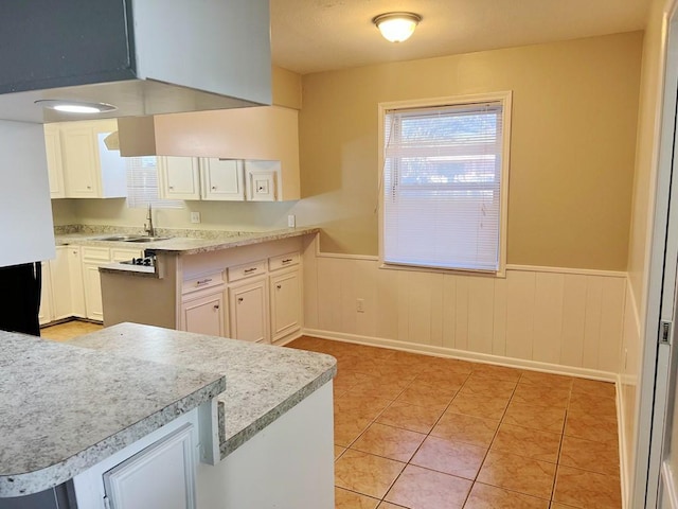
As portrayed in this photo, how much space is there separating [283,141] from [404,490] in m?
2.99

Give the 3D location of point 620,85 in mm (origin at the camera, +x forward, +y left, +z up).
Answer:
(3246, -1875, 1127)

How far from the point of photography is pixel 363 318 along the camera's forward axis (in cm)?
439

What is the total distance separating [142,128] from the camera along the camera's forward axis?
3.15 m

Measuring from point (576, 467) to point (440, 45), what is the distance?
9.15ft

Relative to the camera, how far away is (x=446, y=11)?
2795mm

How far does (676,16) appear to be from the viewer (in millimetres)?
1520

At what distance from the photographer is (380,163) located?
410 centimetres

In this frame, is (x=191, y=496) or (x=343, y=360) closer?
(x=191, y=496)

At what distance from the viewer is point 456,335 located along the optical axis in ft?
13.1

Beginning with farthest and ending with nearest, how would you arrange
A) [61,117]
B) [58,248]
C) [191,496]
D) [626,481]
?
[58,248] → [626,481] → [61,117] → [191,496]

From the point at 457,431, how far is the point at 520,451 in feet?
1.20

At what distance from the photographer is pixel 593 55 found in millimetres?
3301

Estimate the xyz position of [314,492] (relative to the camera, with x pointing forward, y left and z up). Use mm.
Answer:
(1470, 75, -718)

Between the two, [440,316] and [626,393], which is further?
[440,316]

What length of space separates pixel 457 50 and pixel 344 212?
1.59 metres

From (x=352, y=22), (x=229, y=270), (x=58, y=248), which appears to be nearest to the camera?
(x=352, y=22)

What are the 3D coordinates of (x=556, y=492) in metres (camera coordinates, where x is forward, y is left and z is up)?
(2.28, -1.02, -1.11)

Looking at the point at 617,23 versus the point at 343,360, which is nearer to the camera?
the point at 617,23

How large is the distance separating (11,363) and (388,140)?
3417 millimetres

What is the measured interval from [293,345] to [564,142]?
108 inches

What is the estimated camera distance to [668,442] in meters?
1.38

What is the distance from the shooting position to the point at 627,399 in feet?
7.89
